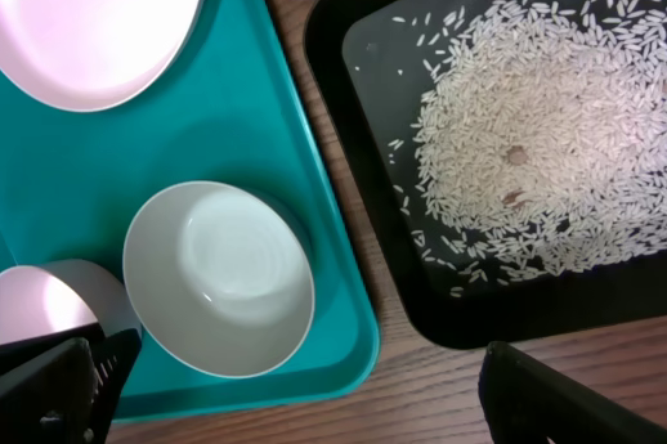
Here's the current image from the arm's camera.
Give me the range from the camera to the black tray at (641, 288). Use a full sentence.
The distance from the camera to the black tray at (641, 288) comes out to 19.5 centimeters.
How far is the teal tray at (52, 171) in front of your fingers, counting only the gripper's forward direction? Use a full sentence.
The along-axis distance from the fingertips to the teal tray at (52, 171) works out to 22.9 centimeters.
what correction lines the end effector up with the white plate at (84, 37)? horizontal and vertical
Use a full sentence.
Lining the jaws up with the white plate at (84, 37) requires a translation of 13.4 centimeters left and 6.1 centimeters up.
Align with the black tray at (641, 288): left or right? Use a full sentence.
From the hand's current position, the black tray at (641, 288) is to the right.
How far should the hand move laterally to line up with the teal tray at (52, 171)? Use a full sentence.
Compared with the fingertips, the teal tray at (52, 171) sits off to the side by 18.0 centimeters left.
